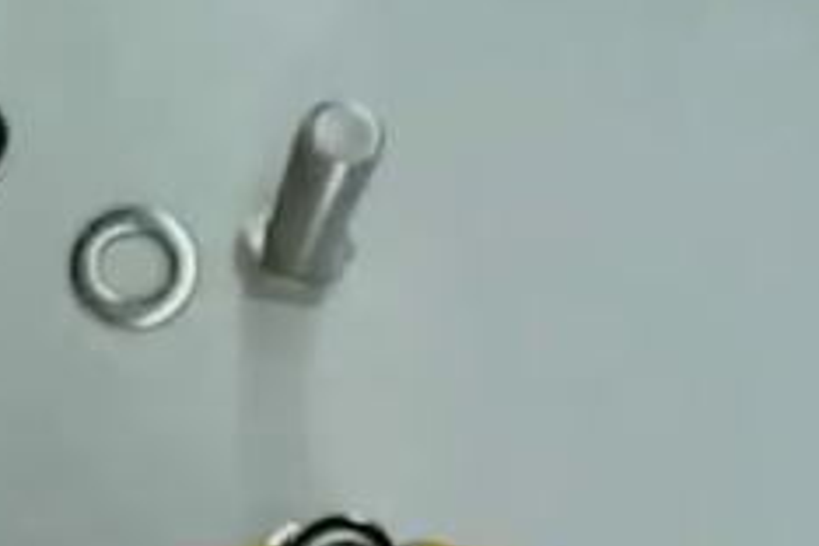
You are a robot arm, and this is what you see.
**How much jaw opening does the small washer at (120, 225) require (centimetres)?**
3.6 cm.

